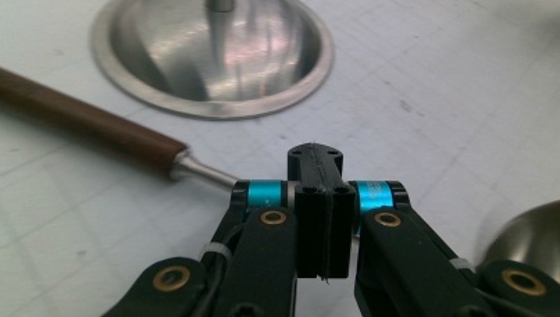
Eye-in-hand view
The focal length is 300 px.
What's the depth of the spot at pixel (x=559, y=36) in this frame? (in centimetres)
26.6 centimetres

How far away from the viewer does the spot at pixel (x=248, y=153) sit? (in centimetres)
14.5 centimetres

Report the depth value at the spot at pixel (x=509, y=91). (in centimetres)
20.8 centimetres

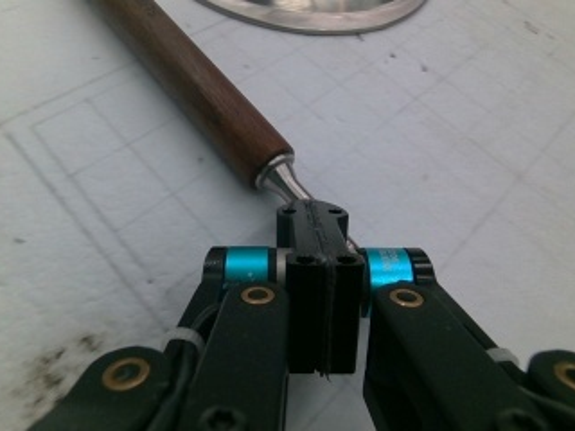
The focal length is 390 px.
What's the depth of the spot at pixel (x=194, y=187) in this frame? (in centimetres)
11.8 centimetres

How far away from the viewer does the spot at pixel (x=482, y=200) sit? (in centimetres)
13.5 centimetres

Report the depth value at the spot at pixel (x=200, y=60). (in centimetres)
12.2 centimetres

